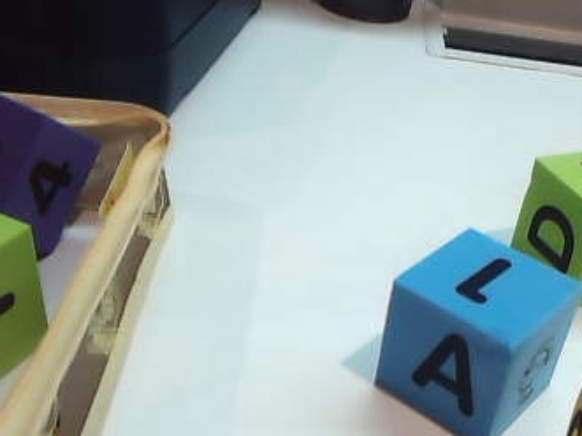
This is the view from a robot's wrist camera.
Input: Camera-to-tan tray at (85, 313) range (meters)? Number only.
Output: 0.252
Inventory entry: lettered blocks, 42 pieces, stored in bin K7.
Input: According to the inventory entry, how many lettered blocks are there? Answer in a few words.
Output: 42 pieces
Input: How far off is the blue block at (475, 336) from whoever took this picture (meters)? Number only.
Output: 0.254
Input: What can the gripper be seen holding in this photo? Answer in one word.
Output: Nothing
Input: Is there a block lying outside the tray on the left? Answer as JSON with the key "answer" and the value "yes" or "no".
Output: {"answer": "yes"}
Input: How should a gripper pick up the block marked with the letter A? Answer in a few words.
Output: Grip it by two opposite sides
